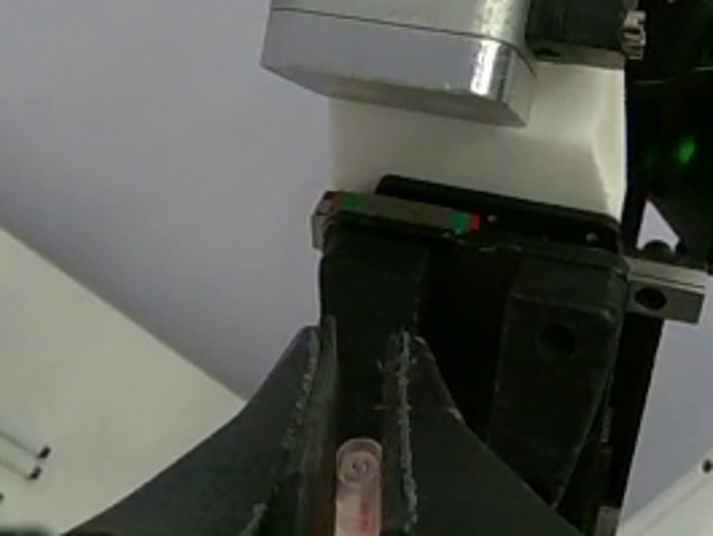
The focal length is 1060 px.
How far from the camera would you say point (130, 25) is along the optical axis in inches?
30.83

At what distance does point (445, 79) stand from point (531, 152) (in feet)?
0.140

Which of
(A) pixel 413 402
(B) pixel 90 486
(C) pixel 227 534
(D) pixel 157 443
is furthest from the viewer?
(D) pixel 157 443

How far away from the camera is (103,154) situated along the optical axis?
82.9 cm

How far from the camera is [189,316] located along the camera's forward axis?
880mm

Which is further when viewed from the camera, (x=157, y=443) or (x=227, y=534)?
(x=157, y=443)

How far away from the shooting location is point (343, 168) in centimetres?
21.9

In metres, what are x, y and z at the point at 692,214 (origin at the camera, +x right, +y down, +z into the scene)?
(0.097, -0.016, 0.300)

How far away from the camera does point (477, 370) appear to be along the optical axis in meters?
0.211

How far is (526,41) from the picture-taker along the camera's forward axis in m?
0.171

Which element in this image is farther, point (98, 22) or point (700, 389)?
point (700, 389)

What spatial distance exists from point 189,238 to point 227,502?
2.540 ft

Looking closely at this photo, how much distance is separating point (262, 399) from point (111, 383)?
2.236 feet

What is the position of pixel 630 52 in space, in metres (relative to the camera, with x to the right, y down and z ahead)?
(0.046, -0.036, 0.172)

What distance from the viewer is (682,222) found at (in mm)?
306

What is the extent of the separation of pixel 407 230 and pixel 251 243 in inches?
25.43

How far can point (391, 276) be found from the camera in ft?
0.656

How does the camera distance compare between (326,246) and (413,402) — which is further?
(326,246)

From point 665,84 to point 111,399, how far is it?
0.575m

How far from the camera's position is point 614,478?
250 millimetres

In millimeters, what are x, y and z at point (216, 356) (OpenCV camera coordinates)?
(-116, 74, 893)

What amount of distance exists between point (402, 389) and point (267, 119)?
69.7 cm

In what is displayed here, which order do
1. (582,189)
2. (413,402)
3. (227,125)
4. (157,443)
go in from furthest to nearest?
(227,125), (157,443), (582,189), (413,402)
